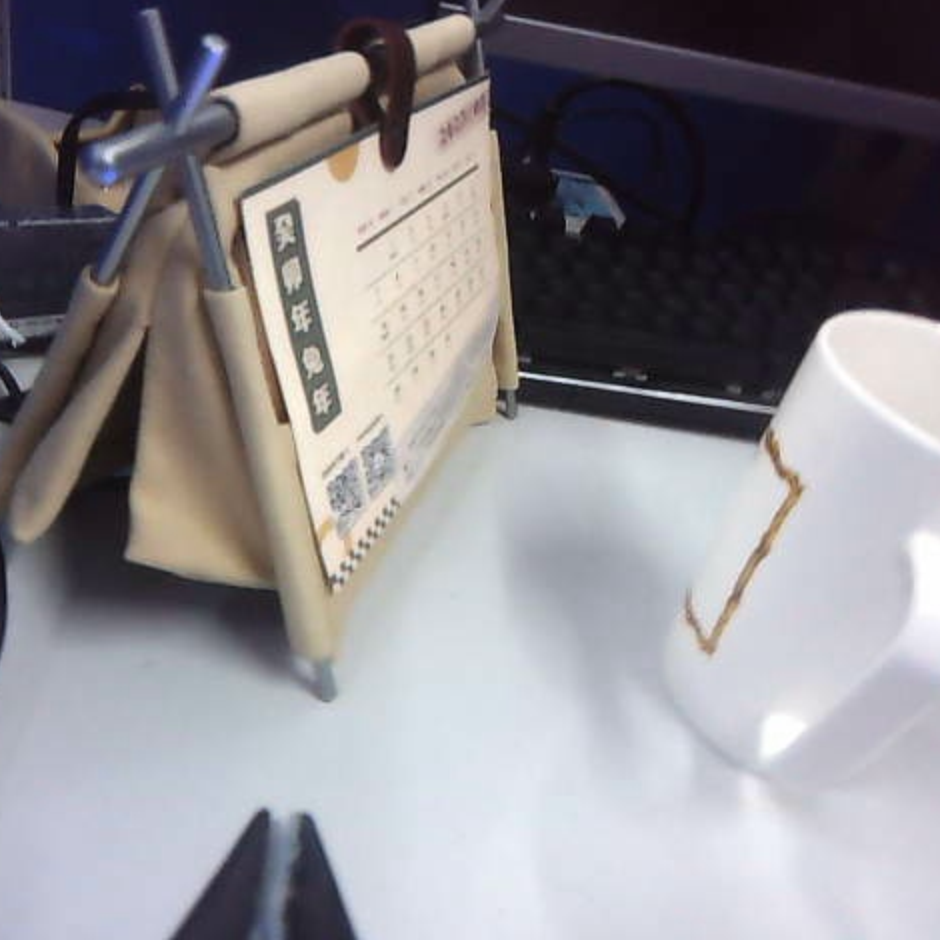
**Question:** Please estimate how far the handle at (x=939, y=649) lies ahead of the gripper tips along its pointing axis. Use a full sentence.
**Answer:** The gripper's remaining advance to be level with the handle at (x=939, y=649) is 0.091 meters.

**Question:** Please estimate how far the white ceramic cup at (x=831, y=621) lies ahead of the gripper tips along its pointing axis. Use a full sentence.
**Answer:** The gripper's remaining advance to be level with the white ceramic cup at (x=831, y=621) is 0.123 meters.

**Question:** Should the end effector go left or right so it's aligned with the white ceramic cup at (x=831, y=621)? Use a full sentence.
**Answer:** Measured against the claw, the white ceramic cup at (x=831, y=621) lies right.

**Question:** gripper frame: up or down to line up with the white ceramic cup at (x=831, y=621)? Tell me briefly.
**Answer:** It's down in the gripper's frame.

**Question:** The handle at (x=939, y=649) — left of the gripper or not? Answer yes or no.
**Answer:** no

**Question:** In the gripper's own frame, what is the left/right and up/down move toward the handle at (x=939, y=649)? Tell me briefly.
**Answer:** You'd move 0.132 meters to the right and 0.053 meters down.

